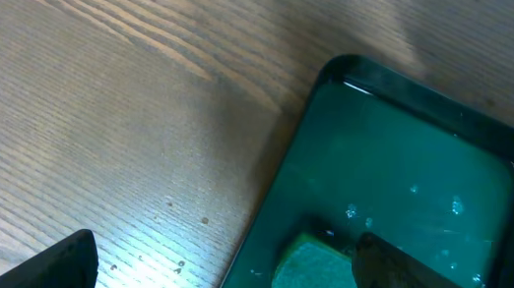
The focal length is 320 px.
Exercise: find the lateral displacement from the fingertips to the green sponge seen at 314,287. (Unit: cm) Right: 6 cm
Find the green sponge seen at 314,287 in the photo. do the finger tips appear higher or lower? Higher
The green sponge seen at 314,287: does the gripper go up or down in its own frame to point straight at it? Down
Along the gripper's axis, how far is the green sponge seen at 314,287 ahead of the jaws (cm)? 7 cm
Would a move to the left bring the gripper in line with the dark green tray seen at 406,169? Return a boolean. False
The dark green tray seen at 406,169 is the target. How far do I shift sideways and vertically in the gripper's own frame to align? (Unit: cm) Right: 14 cm; down: 6 cm
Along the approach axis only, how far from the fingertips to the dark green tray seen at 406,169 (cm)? 14 cm
